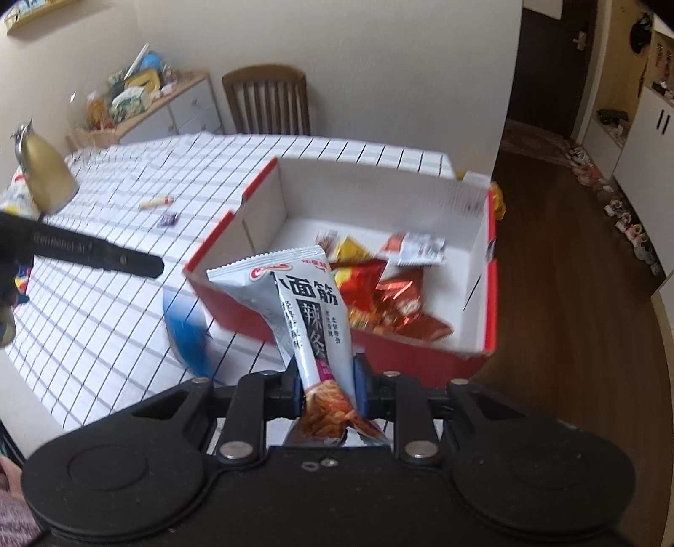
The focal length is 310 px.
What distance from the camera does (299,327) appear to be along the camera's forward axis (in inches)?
4.69

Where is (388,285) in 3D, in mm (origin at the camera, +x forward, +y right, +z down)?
(335, 62, -1)

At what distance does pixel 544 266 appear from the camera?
1301 millimetres

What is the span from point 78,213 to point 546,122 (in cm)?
327.7

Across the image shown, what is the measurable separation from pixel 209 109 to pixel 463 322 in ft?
4.75

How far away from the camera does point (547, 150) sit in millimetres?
1957

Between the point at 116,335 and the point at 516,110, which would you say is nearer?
the point at 116,335

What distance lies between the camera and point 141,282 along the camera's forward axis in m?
0.43

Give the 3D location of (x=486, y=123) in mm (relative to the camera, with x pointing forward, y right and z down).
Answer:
(1045, 638, -670)

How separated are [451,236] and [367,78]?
1.00 m

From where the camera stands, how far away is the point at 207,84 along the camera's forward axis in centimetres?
116.0

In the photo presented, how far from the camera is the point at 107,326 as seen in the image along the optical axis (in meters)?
0.38

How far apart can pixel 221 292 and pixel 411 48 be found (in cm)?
116.0

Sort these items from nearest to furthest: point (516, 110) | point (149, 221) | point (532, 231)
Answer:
point (149, 221) < point (532, 231) < point (516, 110)

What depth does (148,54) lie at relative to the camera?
984mm

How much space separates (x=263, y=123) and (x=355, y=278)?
1.30 metres

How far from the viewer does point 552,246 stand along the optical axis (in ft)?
4.52

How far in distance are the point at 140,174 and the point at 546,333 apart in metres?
1.53

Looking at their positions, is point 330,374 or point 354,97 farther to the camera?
point 354,97

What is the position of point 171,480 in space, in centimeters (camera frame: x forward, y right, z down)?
(4.3, -2.9, 3.5)

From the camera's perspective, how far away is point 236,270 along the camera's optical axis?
0.14 meters

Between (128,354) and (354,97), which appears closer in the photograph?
(128,354)

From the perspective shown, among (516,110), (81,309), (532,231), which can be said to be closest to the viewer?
(81,309)
